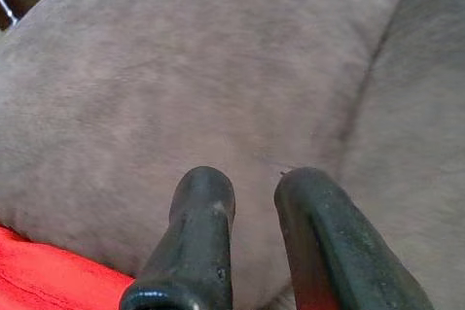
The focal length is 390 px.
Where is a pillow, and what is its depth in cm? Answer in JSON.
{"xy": [209, 47], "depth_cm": 23.3}
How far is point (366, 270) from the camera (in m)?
0.061
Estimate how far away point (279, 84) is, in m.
0.234
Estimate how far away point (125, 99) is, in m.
0.215
